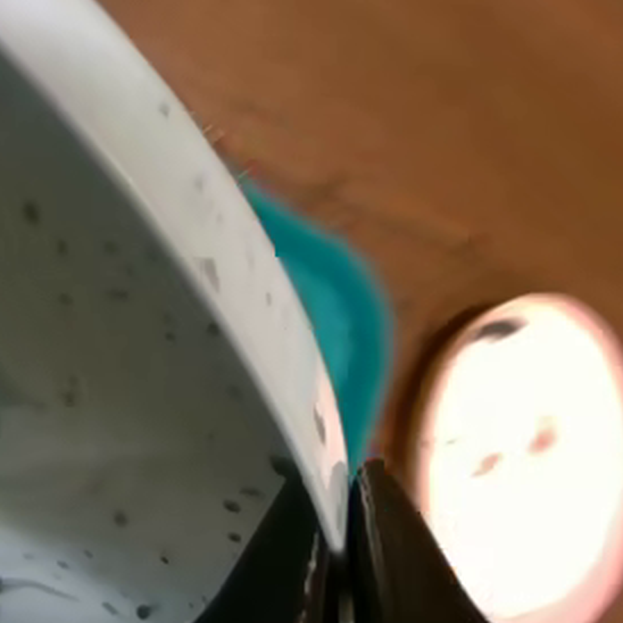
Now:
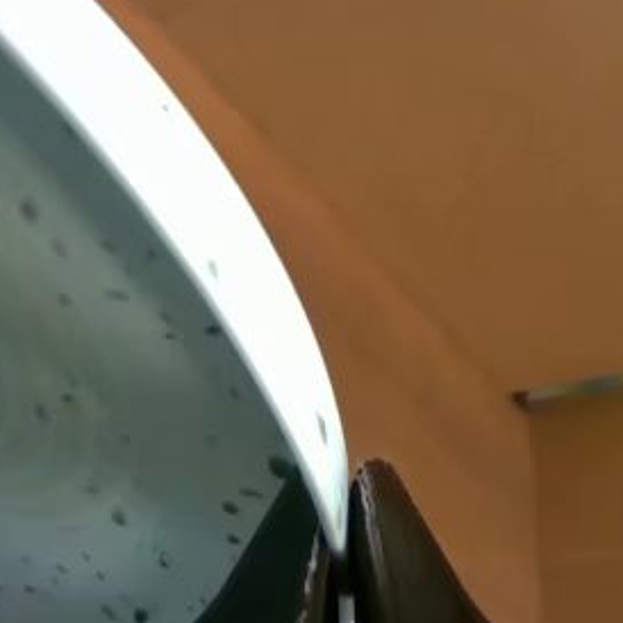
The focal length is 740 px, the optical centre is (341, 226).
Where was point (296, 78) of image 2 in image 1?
out of view
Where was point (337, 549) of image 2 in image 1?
on the gripper
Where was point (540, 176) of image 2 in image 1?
out of view
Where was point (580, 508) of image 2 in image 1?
out of view
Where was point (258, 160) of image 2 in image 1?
out of view
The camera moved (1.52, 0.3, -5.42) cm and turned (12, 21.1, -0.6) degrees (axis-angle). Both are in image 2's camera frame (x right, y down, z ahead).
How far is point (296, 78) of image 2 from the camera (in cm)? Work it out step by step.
Match in image 1: out of view, so can't triangulate
Depth by eye ≈ 60.7 cm
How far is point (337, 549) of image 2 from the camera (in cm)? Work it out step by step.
Match in image 1: it moves with the camera, so can't triangulate
Depth by eye ≈ 7.3 cm
